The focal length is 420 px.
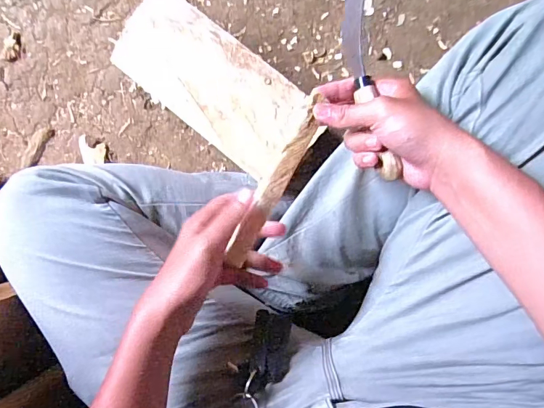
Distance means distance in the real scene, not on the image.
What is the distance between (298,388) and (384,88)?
29.6 centimetres

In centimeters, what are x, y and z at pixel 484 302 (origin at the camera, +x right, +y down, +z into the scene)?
(18.0, 8.5, 37.4)

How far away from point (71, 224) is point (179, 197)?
0.12 metres

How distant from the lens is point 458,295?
38.5 centimetres

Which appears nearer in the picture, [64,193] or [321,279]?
[64,193]

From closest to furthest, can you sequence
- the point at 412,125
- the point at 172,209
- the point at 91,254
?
the point at 412,125 → the point at 91,254 → the point at 172,209

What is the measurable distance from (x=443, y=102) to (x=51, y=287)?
41.3cm

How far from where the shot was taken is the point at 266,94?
1.667 feet

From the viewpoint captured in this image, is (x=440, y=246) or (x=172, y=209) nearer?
(x=440, y=246)

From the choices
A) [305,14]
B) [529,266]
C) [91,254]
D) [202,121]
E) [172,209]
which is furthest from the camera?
[305,14]

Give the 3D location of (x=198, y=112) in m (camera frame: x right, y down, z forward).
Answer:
(-0.092, -0.113, 0.516)

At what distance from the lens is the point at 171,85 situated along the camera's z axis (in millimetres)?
513

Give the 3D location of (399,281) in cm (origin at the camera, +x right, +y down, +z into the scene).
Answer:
(12.3, 7.7, 42.3)

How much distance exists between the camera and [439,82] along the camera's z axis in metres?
0.42

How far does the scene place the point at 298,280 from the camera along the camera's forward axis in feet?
1.73

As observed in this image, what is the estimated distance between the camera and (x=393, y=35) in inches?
24.64

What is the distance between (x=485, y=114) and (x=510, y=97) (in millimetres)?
21

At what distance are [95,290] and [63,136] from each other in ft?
1.19

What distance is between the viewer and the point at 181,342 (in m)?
0.41

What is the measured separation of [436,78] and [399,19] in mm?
241

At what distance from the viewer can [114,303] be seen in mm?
400

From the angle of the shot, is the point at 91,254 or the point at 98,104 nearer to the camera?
the point at 91,254

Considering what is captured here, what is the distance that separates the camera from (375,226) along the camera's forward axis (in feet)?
1.54
